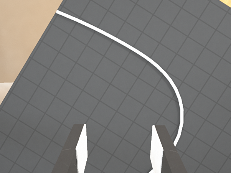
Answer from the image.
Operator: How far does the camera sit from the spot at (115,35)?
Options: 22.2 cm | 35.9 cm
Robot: 35.9 cm
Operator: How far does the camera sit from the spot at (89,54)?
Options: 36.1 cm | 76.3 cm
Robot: 36.1 cm
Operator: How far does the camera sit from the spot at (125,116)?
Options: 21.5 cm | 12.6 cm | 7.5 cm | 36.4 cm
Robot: 36.4 cm
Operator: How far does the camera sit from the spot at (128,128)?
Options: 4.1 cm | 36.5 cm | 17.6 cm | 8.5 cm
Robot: 36.5 cm
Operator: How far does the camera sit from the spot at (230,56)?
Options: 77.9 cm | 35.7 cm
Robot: 35.7 cm
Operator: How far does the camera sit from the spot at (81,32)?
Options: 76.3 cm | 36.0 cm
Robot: 36.0 cm
